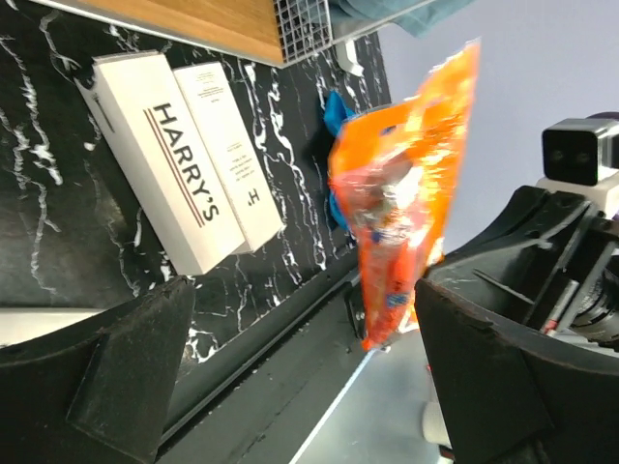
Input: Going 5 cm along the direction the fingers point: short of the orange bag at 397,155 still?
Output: No.
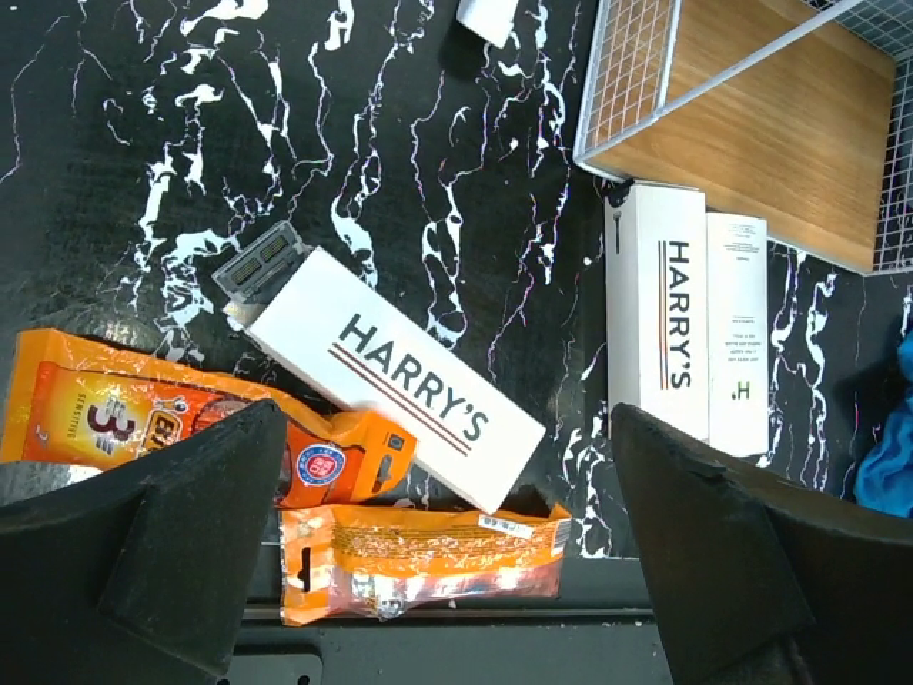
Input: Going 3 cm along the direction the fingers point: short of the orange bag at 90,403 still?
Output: Yes.
